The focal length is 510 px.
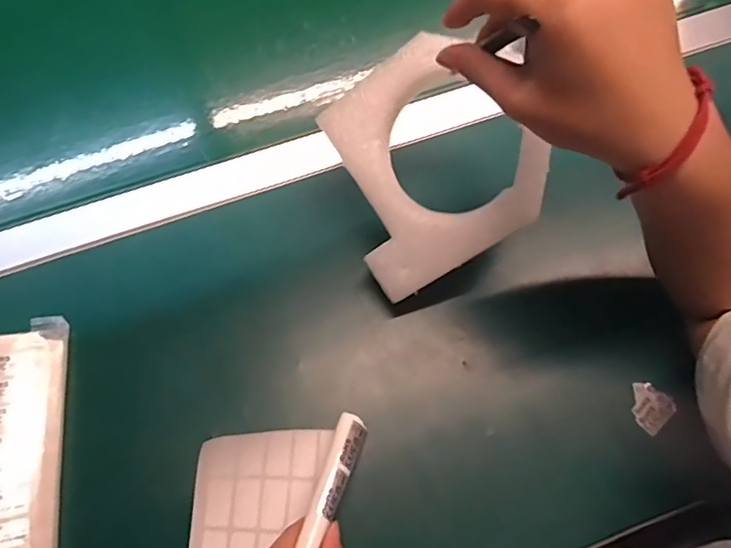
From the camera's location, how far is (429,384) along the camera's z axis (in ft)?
1.312

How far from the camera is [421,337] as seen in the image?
0.399 m

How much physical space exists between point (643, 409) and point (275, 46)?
1178 mm

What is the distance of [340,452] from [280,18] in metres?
1.159

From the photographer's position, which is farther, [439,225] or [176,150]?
[176,150]

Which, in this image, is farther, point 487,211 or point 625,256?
point 625,256

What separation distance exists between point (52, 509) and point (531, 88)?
1.339ft

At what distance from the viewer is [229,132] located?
47.5 centimetres

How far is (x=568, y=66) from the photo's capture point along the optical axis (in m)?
0.220

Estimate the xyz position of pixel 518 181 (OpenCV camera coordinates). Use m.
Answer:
(0.106, -0.064, 0.352)

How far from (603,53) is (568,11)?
0.075 feet

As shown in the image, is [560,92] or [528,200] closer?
[560,92]

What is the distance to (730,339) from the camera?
312 mm

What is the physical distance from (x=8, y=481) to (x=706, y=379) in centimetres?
46.5

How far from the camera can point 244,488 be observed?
1.188 feet

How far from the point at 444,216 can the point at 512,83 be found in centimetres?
13.6

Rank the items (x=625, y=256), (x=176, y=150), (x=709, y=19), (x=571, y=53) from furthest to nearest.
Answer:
(x=709, y=19) > (x=176, y=150) > (x=625, y=256) > (x=571, y=53)

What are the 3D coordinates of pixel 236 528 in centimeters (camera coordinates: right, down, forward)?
(-9.0, 17.8, 35.5)

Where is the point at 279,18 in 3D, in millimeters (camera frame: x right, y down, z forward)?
(-207, -615, 1224)

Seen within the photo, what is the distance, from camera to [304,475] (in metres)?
0.365

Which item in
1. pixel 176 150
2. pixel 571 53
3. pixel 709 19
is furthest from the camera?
pixel 709 19

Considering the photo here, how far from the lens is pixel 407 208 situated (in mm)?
374

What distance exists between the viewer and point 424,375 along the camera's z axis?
1.313 ft
